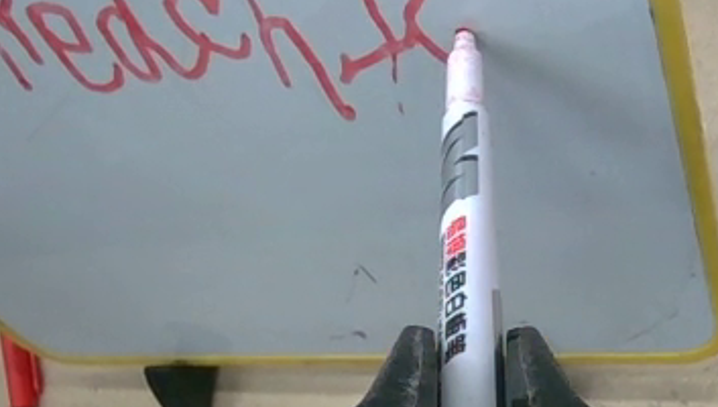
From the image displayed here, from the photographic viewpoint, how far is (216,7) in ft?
0.716

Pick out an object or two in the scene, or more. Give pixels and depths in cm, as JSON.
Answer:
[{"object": "marker", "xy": [468, 220], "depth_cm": 15.4}]

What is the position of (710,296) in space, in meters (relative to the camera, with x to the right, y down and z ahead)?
(0.103, 0.027, 0.247)

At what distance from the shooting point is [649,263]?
0.798ft

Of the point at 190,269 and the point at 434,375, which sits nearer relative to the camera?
the point at 434,375

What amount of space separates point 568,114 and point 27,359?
31.6 cm

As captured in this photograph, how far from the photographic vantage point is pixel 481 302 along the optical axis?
139 millimetres

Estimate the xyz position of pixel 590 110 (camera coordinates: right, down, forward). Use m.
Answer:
(0.056, -0.022, 0.208)

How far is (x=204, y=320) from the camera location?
338mm

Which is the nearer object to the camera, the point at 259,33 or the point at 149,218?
the point at 259,33

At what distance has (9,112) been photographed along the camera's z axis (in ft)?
0.897

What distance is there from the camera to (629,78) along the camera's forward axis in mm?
198

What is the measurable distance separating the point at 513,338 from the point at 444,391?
2.1cm

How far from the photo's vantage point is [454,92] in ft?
0.603

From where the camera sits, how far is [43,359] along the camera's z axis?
436 mm

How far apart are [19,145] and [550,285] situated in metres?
0.166

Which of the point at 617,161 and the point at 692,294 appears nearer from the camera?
the point at 617,161

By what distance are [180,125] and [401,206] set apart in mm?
65
